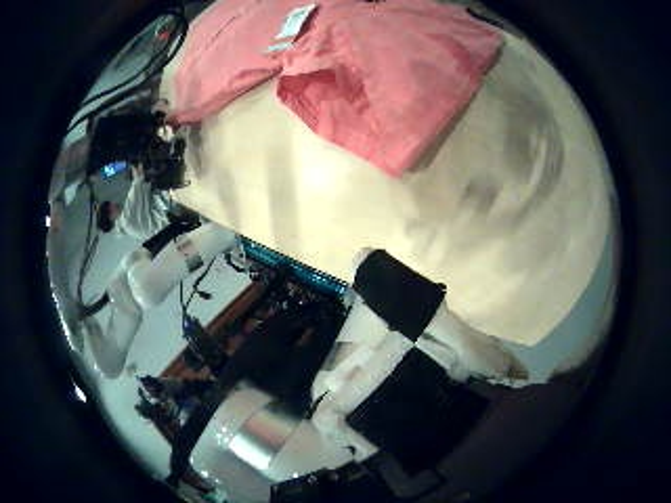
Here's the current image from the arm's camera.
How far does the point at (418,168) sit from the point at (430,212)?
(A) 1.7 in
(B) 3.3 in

A

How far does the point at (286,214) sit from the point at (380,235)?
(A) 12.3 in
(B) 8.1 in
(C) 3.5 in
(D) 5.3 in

D

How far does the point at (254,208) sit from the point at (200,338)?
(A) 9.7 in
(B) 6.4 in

A

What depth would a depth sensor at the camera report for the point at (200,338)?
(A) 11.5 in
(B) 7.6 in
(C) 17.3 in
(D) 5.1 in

B

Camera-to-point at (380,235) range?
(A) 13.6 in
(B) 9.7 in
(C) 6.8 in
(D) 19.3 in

C

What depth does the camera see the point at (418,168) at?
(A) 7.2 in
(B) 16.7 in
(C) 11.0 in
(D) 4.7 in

D

